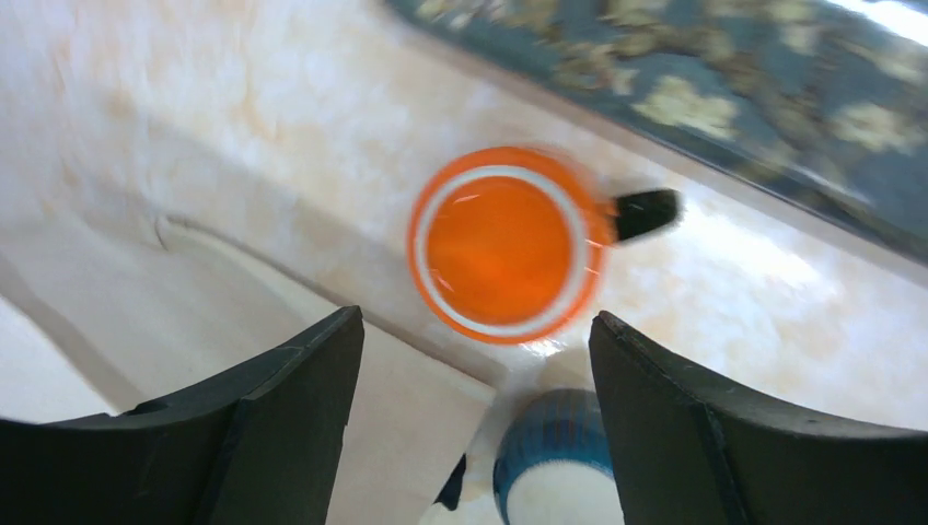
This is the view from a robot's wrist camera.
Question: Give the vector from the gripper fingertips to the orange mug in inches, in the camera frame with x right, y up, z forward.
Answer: (0.6, 1.3, 1.4)

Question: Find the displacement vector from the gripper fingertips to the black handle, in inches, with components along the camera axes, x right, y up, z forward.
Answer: (3.3, 1.8, 3.0)

